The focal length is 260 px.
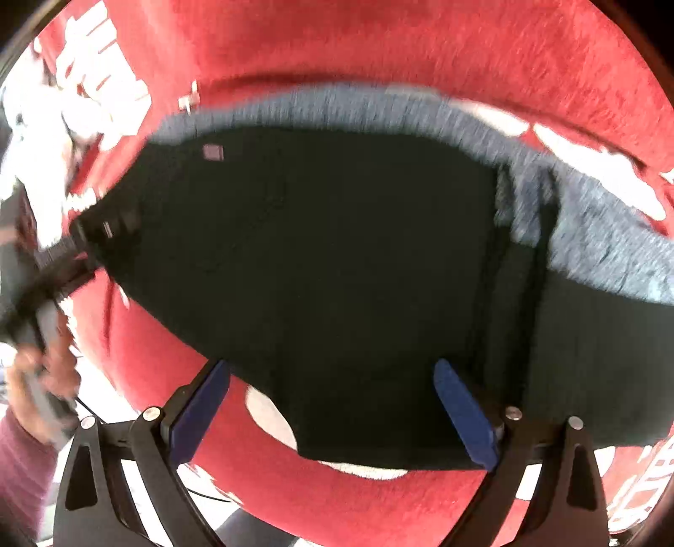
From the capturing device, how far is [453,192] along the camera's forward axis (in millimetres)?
123

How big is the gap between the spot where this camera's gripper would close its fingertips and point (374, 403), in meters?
0.033

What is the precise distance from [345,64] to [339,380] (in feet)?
0.693

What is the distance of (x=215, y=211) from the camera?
164 millimetres

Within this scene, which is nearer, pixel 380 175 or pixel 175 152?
pixel 380 175

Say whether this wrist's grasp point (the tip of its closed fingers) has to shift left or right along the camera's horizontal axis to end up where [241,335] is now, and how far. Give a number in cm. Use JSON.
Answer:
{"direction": "left", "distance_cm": 5.4}

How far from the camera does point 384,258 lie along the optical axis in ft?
0.427

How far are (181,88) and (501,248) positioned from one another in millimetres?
376

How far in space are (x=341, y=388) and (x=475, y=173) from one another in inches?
5.47

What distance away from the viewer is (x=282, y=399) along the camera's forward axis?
134mm

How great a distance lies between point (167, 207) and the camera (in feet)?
0.595

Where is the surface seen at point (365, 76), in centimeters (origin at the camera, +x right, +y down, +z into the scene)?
(2.5, -15.1, 14.3)

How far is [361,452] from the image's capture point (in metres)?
0.117

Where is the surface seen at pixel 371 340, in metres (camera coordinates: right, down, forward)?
(0.020, 0.028, 0.126)

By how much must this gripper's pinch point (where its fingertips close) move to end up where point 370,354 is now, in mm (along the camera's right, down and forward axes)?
(18, -2, -4)

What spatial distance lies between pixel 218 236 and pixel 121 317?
0.558 ft

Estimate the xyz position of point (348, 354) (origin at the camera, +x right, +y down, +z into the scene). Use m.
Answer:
(0.009, 0.036, 0.128)

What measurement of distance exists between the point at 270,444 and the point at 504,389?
140 mm

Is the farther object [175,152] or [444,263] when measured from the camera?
[175,152]

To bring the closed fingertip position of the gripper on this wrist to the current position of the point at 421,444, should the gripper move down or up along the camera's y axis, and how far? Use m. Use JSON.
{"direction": "down", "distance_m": 0.046}

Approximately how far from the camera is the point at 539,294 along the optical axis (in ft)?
0.332

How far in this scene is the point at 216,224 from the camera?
162mm

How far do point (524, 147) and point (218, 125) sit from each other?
9.08 inches

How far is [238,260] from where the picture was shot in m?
0.153
